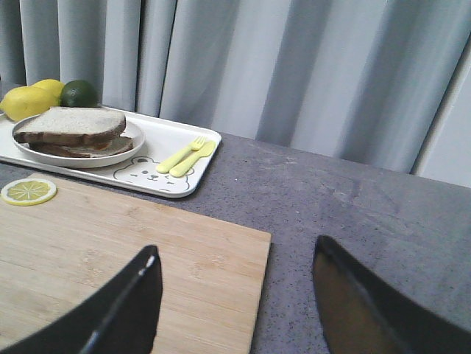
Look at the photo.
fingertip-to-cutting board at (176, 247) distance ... 11.7 inches
